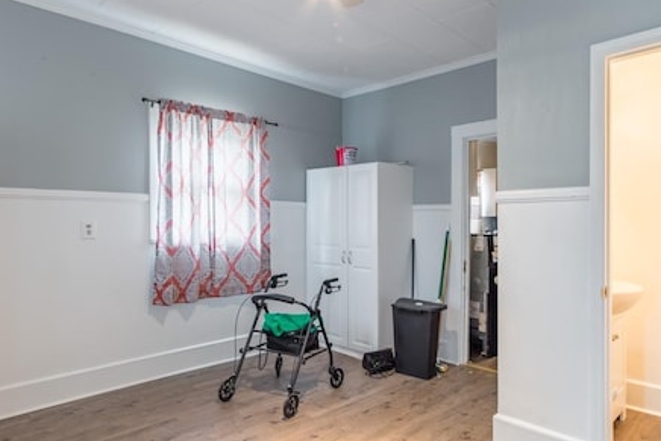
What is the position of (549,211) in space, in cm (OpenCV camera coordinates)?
(113, -5, 218)

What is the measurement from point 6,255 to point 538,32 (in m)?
3.45

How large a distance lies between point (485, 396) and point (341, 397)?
41.1 inches

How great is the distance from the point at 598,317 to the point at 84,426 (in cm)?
301

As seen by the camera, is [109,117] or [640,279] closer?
[640,279]

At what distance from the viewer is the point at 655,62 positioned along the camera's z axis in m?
2.71

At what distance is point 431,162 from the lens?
415 cm

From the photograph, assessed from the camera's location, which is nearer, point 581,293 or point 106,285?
point 581,293

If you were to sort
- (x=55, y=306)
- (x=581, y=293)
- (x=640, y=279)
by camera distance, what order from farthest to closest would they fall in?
(x=55, y=306), (x=640, y=279), (x=581, y=293)

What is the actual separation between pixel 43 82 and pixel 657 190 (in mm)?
4126

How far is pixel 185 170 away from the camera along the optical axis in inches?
148

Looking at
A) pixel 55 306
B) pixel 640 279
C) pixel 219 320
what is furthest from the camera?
pixel 219 320

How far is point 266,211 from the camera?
4.25 metres

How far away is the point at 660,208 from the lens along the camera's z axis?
270cm

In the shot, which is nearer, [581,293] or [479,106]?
[581,293]

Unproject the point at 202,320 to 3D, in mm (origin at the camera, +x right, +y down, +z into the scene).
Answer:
(-1058, 852, 3950)

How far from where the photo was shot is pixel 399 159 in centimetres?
442

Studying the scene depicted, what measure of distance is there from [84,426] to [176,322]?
1.03 meters

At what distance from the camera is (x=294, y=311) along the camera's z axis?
4.56 meters

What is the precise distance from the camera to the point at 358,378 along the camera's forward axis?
3591 mm

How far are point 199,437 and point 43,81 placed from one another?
8.23 feet

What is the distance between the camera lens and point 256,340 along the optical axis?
428 cm

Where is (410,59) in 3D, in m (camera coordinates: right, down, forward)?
(0.71, -1.41, 3.88)
